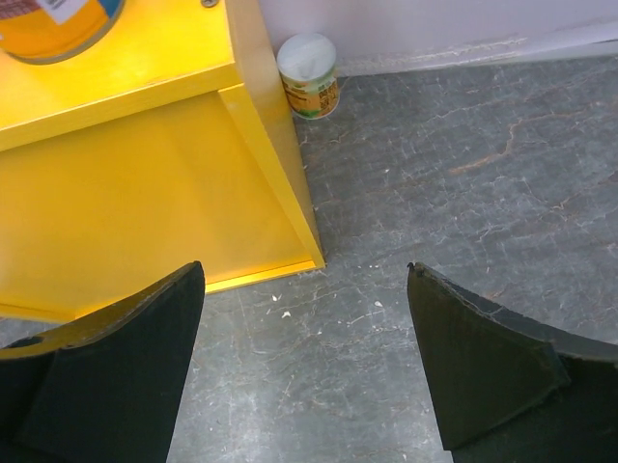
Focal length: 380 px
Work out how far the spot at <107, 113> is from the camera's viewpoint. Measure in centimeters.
16.1 centimeters.
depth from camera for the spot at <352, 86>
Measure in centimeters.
Its depth is about 55.4 centimeters.
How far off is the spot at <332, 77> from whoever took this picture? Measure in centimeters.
The spot at <332, 77> sits about 49.0 centimeters away.
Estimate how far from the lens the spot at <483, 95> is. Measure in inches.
20.4 inches, roughly.
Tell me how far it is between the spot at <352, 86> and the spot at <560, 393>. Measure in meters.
That's roughly 0.550 meters.
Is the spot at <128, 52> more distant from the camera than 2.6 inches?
Yes.
